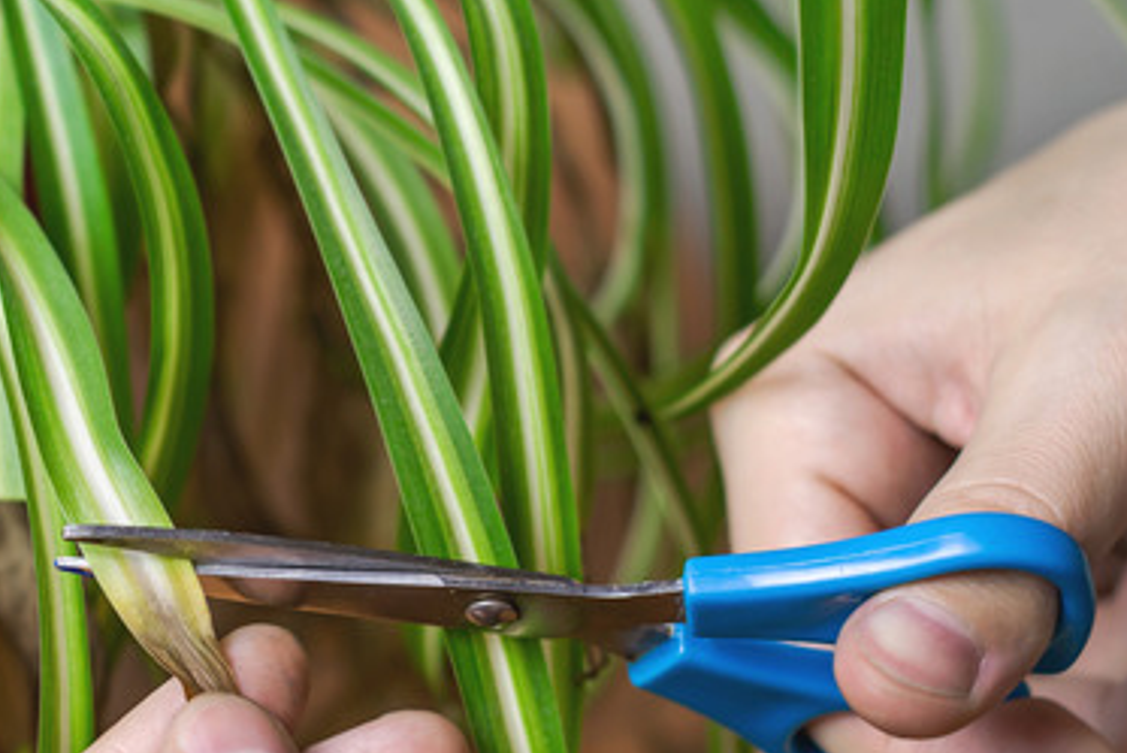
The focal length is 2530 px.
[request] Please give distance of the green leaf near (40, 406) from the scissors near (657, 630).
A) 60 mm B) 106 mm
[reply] B)
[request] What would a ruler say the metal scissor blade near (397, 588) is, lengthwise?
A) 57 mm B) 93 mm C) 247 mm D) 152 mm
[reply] B)
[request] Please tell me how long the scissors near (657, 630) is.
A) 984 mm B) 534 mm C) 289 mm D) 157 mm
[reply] D)
